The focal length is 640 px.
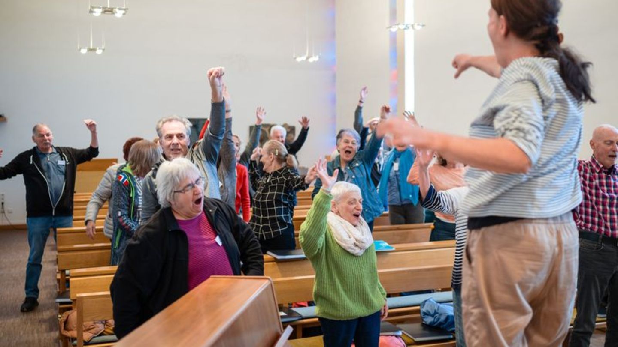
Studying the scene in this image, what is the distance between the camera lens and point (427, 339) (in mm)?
4012

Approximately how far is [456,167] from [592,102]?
9.38 ft

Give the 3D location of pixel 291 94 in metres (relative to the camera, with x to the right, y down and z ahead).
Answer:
(-0.42, -1.86, 14.87)

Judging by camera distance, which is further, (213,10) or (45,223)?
(213,10)

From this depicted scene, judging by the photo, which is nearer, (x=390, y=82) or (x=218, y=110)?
(x=218, y=110)

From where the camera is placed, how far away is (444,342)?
4.05 meters

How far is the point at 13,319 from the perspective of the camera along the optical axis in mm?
5738

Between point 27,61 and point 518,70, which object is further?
point 27,61

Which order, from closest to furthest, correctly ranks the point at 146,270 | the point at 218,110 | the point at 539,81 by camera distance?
the point at 539,81
the point at 146,270
the point at 218,110

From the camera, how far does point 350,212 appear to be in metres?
3.51

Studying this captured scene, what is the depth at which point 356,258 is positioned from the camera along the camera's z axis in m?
3.41

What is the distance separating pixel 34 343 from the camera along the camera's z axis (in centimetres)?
502

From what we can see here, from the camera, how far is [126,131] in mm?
13680

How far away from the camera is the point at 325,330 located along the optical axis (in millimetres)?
3391

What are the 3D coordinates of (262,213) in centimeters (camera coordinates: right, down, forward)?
(-37, 33, 512)

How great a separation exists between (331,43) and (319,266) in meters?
12.4

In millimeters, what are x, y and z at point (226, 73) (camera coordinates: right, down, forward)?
(-1860, -2247, 14312)

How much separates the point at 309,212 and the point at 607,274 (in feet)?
6.76

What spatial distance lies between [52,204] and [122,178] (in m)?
2.42

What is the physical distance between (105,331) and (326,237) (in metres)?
1.76

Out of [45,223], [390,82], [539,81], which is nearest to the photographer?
[539,81]

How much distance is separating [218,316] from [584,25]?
7044 mm

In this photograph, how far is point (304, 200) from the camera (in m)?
9.35
